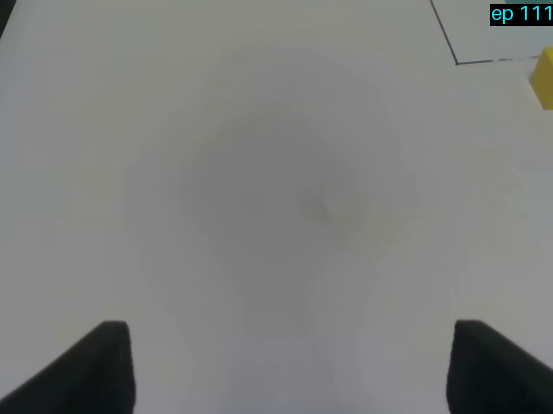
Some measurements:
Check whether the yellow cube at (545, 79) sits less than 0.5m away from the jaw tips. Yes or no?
yes
